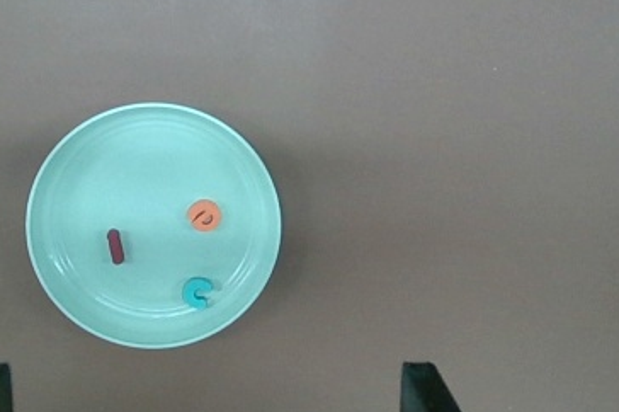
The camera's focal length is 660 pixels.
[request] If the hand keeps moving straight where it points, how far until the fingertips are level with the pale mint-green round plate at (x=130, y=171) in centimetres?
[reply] Approx. 36.5 centimetres
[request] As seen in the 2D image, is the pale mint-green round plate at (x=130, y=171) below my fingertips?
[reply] No
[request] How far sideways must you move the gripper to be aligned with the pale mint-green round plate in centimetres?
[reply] Left: 8.6 centimetres
